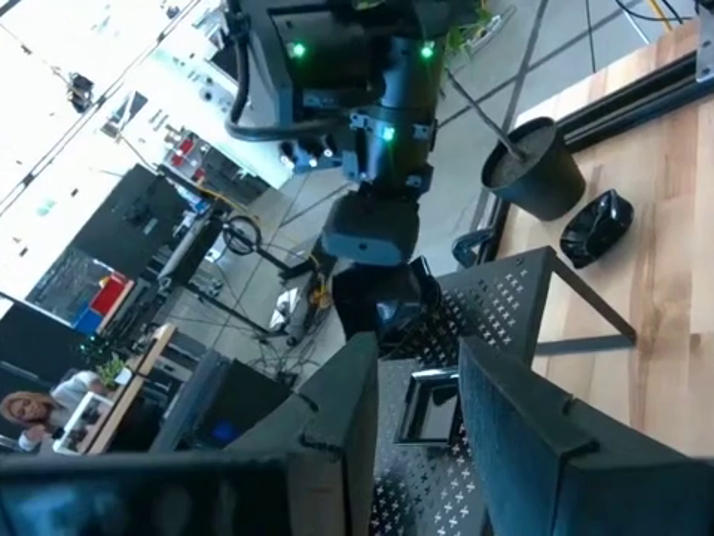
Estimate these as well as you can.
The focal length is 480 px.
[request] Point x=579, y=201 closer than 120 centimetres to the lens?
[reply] yes
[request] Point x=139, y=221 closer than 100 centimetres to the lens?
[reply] no
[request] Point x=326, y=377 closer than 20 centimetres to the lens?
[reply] yes
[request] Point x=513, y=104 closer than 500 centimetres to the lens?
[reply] yes
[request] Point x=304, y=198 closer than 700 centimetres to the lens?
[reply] yes
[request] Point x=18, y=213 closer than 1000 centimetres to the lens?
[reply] yes
